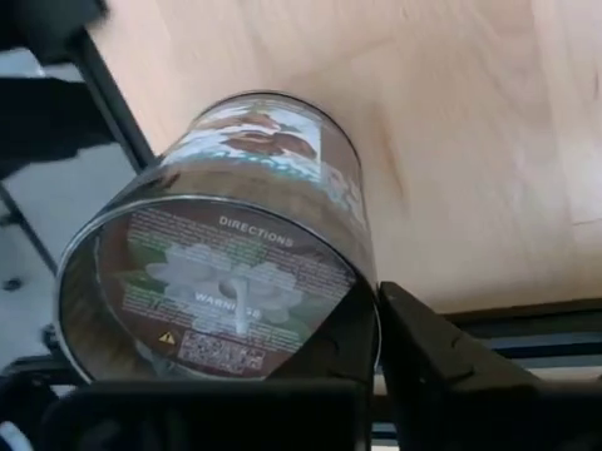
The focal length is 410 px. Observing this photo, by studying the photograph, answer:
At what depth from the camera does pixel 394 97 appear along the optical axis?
0.553 ft

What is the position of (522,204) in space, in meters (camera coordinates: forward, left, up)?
(0.165, -0.095, 0.009)

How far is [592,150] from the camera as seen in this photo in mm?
145

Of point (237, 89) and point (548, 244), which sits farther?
point (237, 89)

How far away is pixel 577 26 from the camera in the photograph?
0.427 feet

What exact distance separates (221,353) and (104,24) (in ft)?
0.622

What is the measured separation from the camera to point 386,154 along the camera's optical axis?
7.16 inches

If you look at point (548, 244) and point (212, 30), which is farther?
point (212, 30)

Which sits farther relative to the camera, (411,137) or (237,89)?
(237,89)

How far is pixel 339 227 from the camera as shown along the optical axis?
9.2 cm

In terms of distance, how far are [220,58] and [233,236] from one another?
4.86 inches

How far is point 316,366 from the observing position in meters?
0.062

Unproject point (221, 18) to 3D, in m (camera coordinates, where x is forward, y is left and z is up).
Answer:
(0.186, 0.036, 0.094)

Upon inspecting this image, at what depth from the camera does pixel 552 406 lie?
0.106 ft

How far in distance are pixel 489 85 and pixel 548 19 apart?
2.8 cm

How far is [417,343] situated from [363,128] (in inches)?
5.16

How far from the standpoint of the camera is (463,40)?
0.484 ft

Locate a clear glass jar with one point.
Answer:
(225,244)
